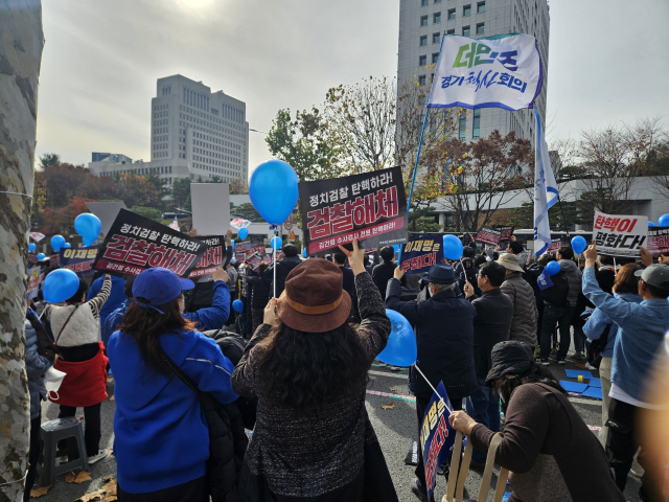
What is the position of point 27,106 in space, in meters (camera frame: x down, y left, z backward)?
(-0.46, 0.98, -1.23)

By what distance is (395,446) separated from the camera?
159 inches

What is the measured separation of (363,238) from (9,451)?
250 centimetres

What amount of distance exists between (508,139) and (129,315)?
2746 centimetres

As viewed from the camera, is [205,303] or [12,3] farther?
[205,303]

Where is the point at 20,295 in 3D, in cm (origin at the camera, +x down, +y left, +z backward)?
(14, 99, -120)

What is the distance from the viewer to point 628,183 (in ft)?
86.5

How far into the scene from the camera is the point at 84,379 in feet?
13.1

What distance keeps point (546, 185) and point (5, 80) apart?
23.1ft

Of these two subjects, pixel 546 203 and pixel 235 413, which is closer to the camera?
pixel 235 413

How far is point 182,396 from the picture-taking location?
2.05m

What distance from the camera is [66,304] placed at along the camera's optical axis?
4.28 metres

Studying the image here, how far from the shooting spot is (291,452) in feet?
5.45

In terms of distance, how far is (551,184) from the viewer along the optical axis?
6516 mm

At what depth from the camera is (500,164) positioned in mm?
25281

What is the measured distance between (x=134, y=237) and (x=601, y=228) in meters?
6.50

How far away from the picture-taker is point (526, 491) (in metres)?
1.86

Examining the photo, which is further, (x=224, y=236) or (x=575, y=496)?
(x=224, y=236)

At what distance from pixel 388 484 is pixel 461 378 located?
1574mm

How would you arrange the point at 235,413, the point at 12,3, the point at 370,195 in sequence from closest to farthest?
the point at 12,3
the point at 235,413
the point at 370,195

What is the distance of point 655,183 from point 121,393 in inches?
1518

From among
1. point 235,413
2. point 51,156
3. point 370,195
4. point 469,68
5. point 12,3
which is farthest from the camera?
point 51,156

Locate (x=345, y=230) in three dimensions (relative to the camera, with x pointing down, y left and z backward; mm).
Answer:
(-170, -91, -3193)
